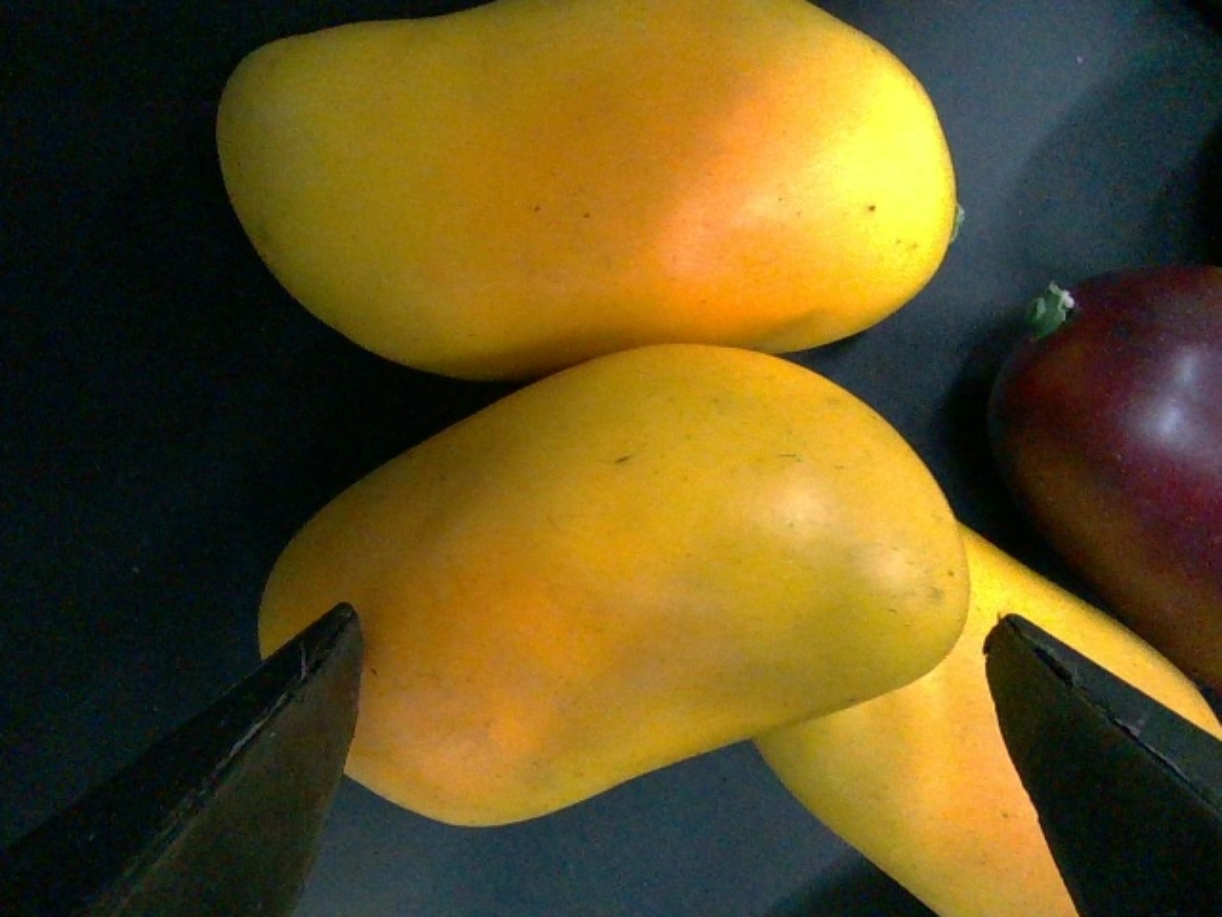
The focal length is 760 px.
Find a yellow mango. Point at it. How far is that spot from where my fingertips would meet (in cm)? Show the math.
Where the fingertips would meet: pixel (671, 638), depth ≈ 10.0 cm
Yellow mango: pixel (506, 190), depth ≈ 10.1 cm
Ahead = object depth − fingertip depth = 10.1 − 10.0 = 0.1 cm
Right of the fingertips ≈ -2.2 cm
Down from the fingertips ≈ -6.0 cm
Straight-line distance = √(ahead² + right² + down²) = √(0.1² + (-2.2)² + (-6.0)²) = 6.4 cm
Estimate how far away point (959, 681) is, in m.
0.117
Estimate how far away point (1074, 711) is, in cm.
8.3
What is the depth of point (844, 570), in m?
0.090
